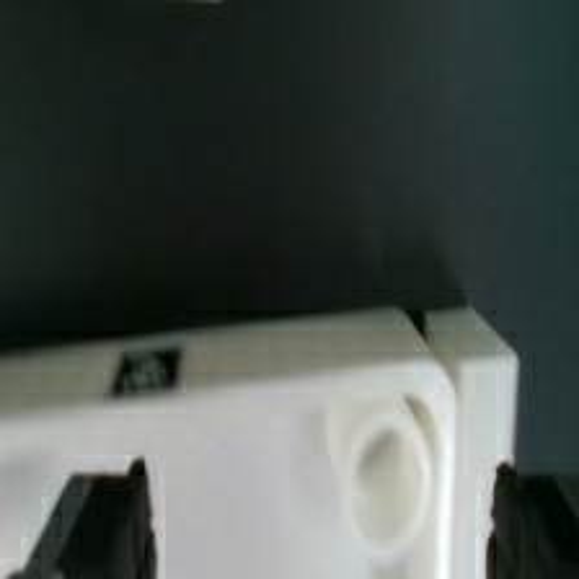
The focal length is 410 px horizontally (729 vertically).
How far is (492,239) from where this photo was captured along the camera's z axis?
0.173 metres

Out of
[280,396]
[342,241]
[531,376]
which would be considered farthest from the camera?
[531,376]

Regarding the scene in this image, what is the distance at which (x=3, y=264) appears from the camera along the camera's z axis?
0.147 m

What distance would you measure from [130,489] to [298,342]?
86mm

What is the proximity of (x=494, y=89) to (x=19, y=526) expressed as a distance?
212mm

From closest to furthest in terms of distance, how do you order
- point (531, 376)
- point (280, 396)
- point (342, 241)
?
point (280, 396)
point (342, 241)
point (531, 376)

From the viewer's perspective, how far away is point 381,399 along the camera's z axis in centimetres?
14.5

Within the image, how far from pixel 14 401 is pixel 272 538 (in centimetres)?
10.1

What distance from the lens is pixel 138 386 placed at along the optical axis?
0.141 m

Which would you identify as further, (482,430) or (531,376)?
(531,376)

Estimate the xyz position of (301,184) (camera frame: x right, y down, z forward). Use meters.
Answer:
(0.003, -0.022, 0.157)

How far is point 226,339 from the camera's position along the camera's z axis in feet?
0.518

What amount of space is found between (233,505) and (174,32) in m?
0.107

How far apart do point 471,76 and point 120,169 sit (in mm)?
135

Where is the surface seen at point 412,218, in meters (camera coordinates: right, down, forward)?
(0.048, -0.015, 0.166)

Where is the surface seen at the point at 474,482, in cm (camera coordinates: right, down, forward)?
(7.0, 4.3, 15.8)

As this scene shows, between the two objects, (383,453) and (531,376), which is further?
(531,376)

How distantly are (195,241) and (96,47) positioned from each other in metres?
0.049

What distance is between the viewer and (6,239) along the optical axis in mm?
145

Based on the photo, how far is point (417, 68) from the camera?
0.157 m

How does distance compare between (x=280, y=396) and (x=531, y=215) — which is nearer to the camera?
(x=280, y=396)

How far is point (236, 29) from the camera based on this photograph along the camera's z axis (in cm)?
14.5

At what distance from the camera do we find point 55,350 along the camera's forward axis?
15.4 cm
